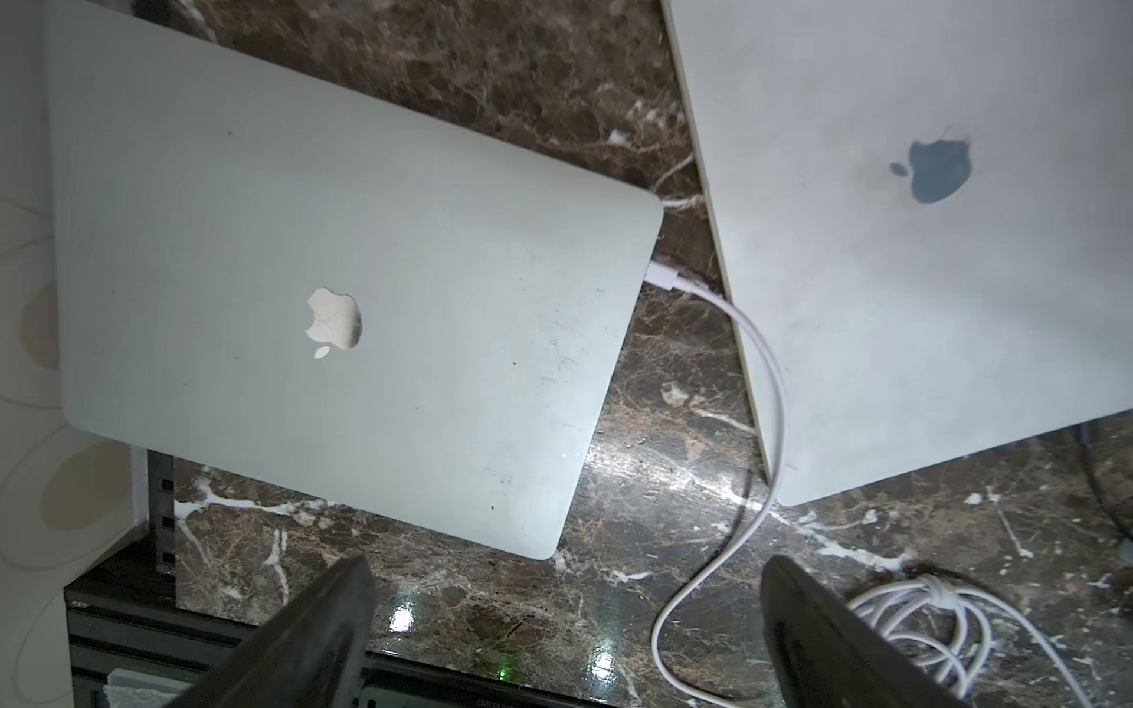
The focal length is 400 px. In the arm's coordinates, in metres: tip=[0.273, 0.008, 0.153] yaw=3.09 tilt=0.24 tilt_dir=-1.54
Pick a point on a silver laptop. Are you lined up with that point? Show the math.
Silver laptop: at (348, 286)
Going straight down, the gripper lands at: (566, 393)
Error right in the image ≈ -0.115 m
Error up in the image ≈ 0.056 m
Image right, in the arm's axes = (cos(yaw), sin(yaw)) = (cos(3.09), sin(3.09)) = (-0.999, 0.052)
Image up, in the arm's axes = (-sin(yaw), cos(yaw)) = (-0.052, -0.999)
Move = error right * image right + error up * image up = -0.115 * (-0.999, 0.052) + 0.056 * (-0.052, -0.999) = (0.112, -0.062) m
New position = tip + move = (0.273, 0.008) + (0.112, -0.062) = (0.385, -0.054) m
Distance to move = sqrt(0.112^2 + (-0.062)^2) = 0.128 m
Lined up (within 0.02 m)? 0.128 >= 0.02, so no
